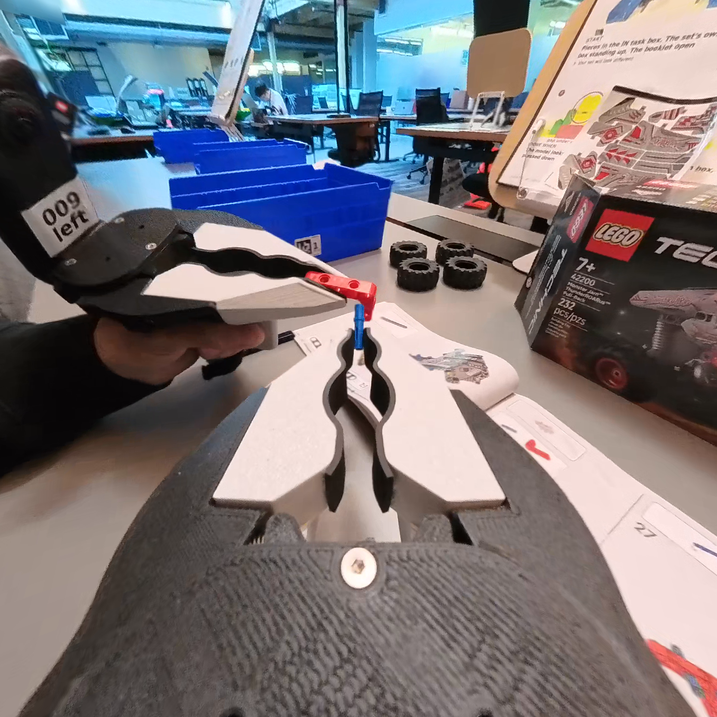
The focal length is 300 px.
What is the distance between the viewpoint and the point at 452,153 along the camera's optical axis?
1.86 meters

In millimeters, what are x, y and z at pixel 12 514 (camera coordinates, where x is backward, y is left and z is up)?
(-184, 211, -95)

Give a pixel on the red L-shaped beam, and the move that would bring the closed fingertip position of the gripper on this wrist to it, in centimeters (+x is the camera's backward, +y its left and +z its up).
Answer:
(349, 288), offset (-0.2, 0.5, 2.2)

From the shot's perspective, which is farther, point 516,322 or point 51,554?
point 516,322

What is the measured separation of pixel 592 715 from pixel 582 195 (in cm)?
31.2

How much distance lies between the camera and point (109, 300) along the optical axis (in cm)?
15.2

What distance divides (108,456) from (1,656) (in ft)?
0.34

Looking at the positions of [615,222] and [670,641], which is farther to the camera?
[615,222]

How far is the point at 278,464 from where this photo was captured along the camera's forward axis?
7.1cm

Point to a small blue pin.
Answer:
[359, 324]

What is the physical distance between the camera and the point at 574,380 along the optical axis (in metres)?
0.27

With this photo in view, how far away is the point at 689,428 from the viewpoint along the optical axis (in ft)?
0.73

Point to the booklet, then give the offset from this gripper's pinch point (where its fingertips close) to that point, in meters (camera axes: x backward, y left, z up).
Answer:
(465, 368), offset (-0.088, -0.086, -0.023)

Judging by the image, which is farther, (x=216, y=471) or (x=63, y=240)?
(x=63, y=240)

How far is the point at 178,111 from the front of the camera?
3.96 m

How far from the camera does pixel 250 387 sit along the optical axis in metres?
0.26

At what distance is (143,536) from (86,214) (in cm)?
20.4

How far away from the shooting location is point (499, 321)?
34.0 centimetres

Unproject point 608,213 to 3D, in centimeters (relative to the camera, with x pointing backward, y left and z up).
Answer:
(-21.3, -17.7, 10.3)

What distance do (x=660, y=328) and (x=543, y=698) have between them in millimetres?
267
